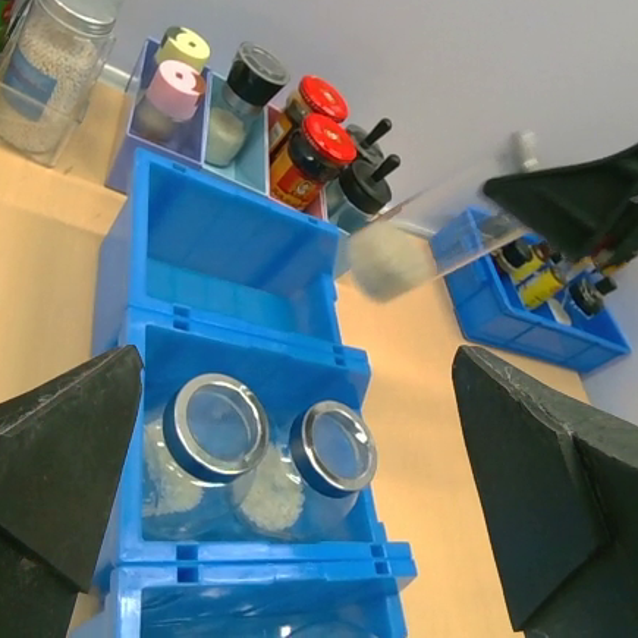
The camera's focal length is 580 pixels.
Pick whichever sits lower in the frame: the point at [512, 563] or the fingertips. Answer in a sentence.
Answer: In the frame, the point at [512, 563] appears lower than the fingertips.
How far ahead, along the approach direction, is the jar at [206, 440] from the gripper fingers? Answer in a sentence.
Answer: Only counting the approach direction, the jar at [206, 440] is forward of the fingertip plane by 6.8 centimeters.
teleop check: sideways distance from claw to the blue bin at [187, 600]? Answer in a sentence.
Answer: The TCP must translate sideways to align with the blue bin at [187, 600], by 6.7 centimeters to the left.
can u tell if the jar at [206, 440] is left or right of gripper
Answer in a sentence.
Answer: In the photo, the jar at [206, 440] is found to the left of the gripper.
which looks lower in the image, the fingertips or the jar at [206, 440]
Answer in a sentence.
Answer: In the image, the jar at [206, 440] appears lower than the fingertips.
